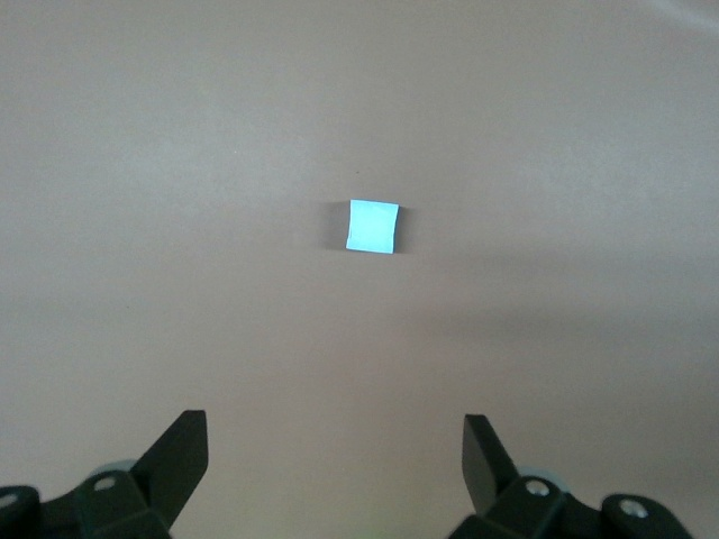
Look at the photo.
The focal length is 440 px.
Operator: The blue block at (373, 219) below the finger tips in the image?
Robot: no
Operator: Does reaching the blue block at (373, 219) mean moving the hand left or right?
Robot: right
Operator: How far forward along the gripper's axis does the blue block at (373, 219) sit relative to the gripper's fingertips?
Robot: approximately 407 mm
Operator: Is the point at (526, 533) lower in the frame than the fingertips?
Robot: yes
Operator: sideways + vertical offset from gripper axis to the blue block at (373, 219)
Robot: 23 mm to the right, then 97 mm up
